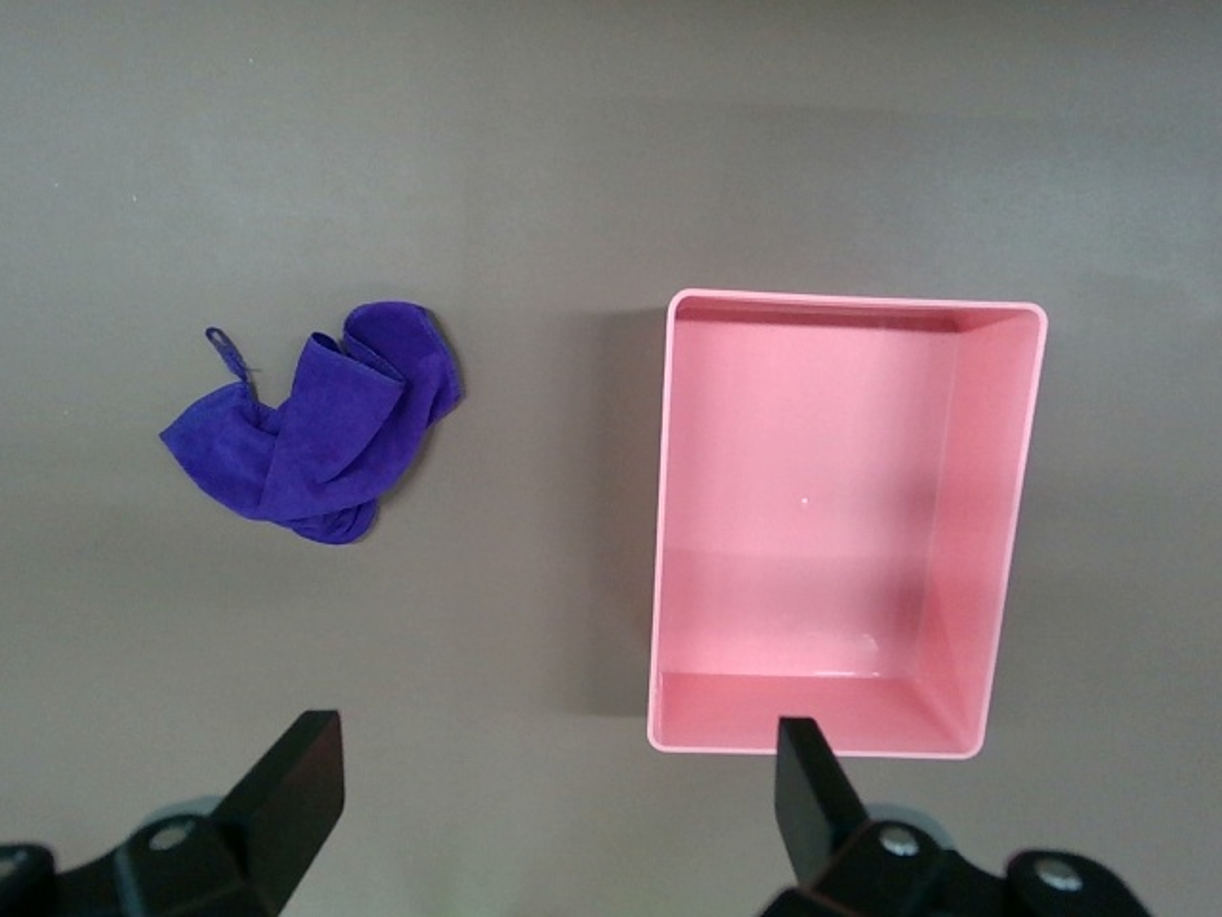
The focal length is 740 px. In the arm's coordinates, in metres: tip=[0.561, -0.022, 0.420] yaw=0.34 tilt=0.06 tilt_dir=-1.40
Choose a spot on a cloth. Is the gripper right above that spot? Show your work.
Cloth: at (308, 467)
Spot straight below the gripper: (601, 443)
Offset right in the picture ≈ -0.216 m
Offset up in the picture ≈ -0.008 m
Picture right, in the arm's axes = (cos(yaw), sin(yaw)) = (cos(0.34), sin(0.34)) = (0.943, 0.333)
Picture up, in the arm's axes = (-sin(yaw), cos(yaw)) = (-0.333, 0.943)
Move = offset right × picture right + offset up × picture up = -0.216 × (0.943, 0.333) + (-0.008) × (-0.333, 0.943) = (-0.201, -0.079) m
Target = tip + move = (0.561, -0.022) + (-0.201, -0.079) = (0.360, -0.101) m
Length of the move = √((-0.201)² + (-0.079)²) = 0.216 m
Lined up (within 0.02 m)? 0.216 ≥ 0.02, so no
